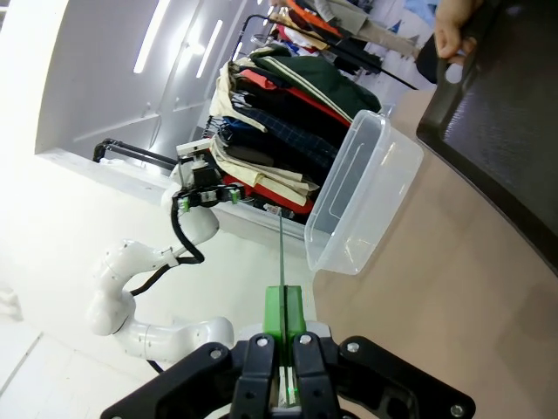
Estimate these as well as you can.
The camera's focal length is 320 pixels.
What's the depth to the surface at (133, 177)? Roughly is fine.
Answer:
196 centimeters
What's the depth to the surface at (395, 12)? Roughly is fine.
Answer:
354 centimeters
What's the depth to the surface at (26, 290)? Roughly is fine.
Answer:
211 centimeters
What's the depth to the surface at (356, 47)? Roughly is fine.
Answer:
306 centimeters
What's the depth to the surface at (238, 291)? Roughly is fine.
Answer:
201 centimeters
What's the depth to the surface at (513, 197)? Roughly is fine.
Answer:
27 centimeters
